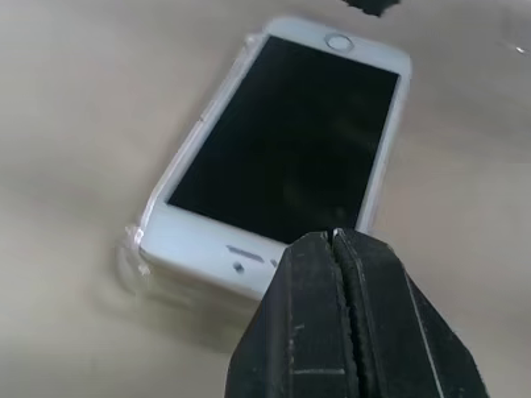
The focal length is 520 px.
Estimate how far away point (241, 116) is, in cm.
15.9
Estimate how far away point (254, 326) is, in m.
0.069
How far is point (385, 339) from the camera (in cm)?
6.4
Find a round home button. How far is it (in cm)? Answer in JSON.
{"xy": [340, 42], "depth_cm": 19.6}
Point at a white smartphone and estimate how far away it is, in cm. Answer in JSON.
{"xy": [223, 199], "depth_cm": 13.6}
